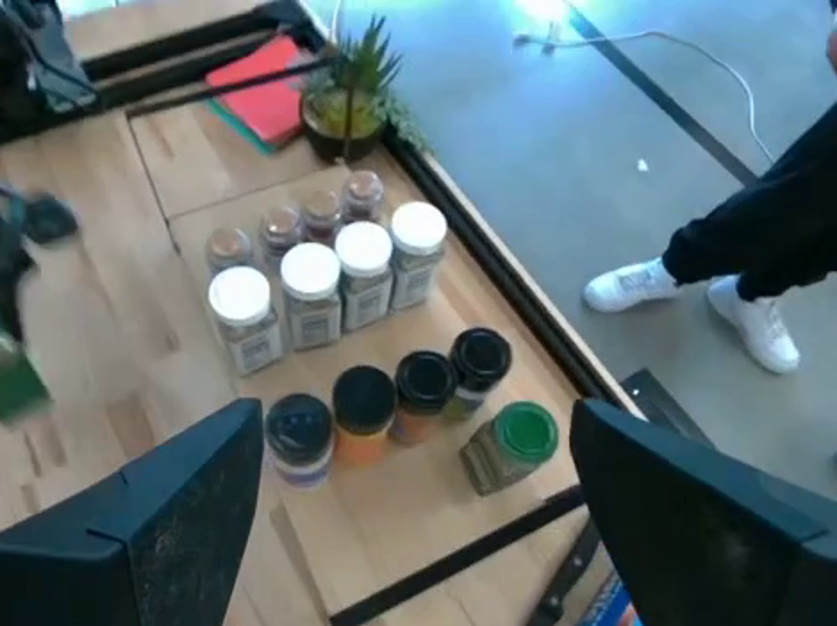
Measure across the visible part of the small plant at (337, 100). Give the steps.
Actual span ≈ 10.0 cm
Endpoints: (306, 110), (389, 85)
Span in the image = √((389 − 306)² + (110 − 85)²) = 87 px
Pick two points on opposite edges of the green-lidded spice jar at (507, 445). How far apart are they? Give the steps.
Actual span ≈ 4.3 cm
Endpoints: (490, 423), (530, 473)
Span in the image = √((530 − 490)² + (473 − 423)²) = 64 px
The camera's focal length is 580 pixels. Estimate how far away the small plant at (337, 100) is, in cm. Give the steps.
Depth = focal length × actual span ÷ span in the image = 580 × 10.0 ÷ 87 = 66.7 cm
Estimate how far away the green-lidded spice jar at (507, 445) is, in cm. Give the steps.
Depth = focal length × actual span ÷ span in the image = 580 × 4.3 ÷ 64 = 39.0 cm
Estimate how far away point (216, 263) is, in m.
0.505
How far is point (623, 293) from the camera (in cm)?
153.0
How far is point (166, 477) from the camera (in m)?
0.072
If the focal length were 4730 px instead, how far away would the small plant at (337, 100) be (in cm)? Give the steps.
Depth = focal length × actual span ÷ span in the image = 4730 × 10.0 ÷ 87 = 543.7 cm
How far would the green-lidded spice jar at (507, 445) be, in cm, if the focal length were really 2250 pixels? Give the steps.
Depth = focal length × actual span ÷ span in the image = 2250 × 4.3 ÷ 64 = 151.2 cm
